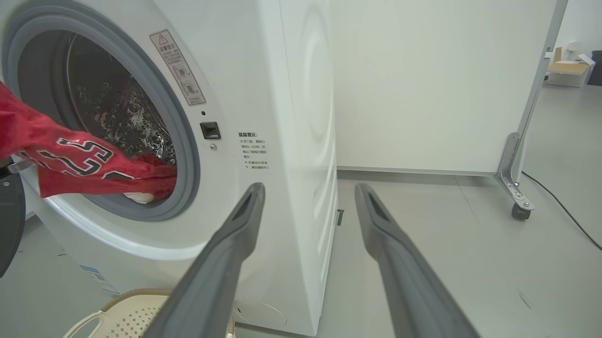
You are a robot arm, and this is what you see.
Estimate depth: the spot at pixel (471, 272).
[a] 35.4cm
[b] 21.3cm
[c] 97.2cm
[d] 58.6cm
=> d
From the camera's point of view, is the spot at pixel (48, 210) or the spot at pixel (248, 200) farther away?
[a] the spot at pixel (48, 210)
[b] the spot at pixel (248, 200)
=> a
Which has more distance from the camera: the spot at pixel (274, 98) or the spot at pixel (309, 72)?
[a] the spot at pixel (309, 72)
[b] the spot at pixel (274, 98)
=> a
How far away from the viewer does the spot at pixel (458, 182) sit?
[a] 185.1cm
[b] 92.7cm
=> b
Find the depth of the spot at pixel (91, 214).
[a] 44.3cm
[b] 13.7cm
[c] 7.6cm
[d] 24.7cm
=> a
Measure the straight-line distance from the spot at pixel (248, 200) to the spot at pixel (471, 272).
[a] 18.5cm
[b] 9.4cm
[c] 36.4cm
[d] 71.4cm
=> d
